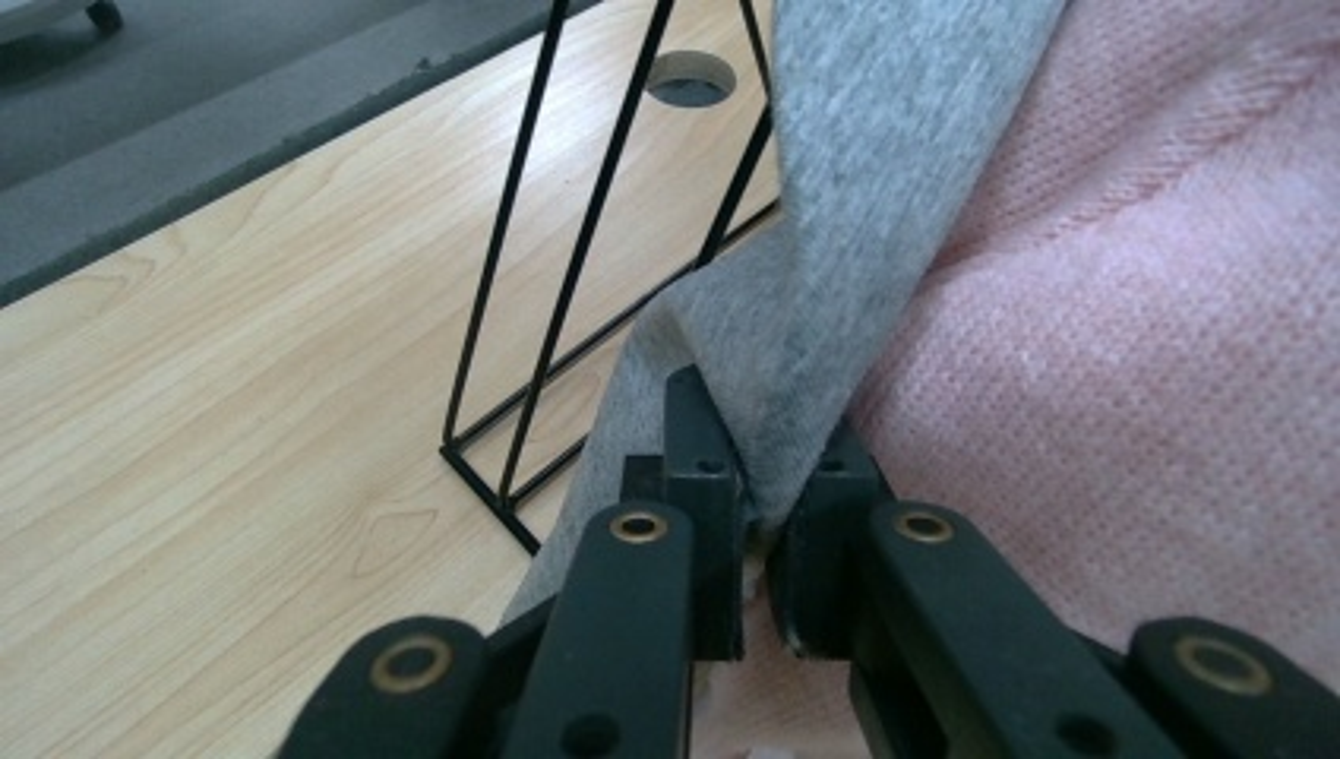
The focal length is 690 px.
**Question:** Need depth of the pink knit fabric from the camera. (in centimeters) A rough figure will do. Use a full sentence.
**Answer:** Looking through the camera, the pink knit fabric is about 7cm away.

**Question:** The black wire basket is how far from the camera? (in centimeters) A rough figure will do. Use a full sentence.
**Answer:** The image puts the black wire basket at a depth of 23cm.

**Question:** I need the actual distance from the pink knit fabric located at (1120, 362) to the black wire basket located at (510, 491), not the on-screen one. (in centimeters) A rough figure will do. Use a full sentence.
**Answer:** The distance from the pink knit fabric located at (1120, 362) to the black wire basket located at (510, 491) is 19cm.

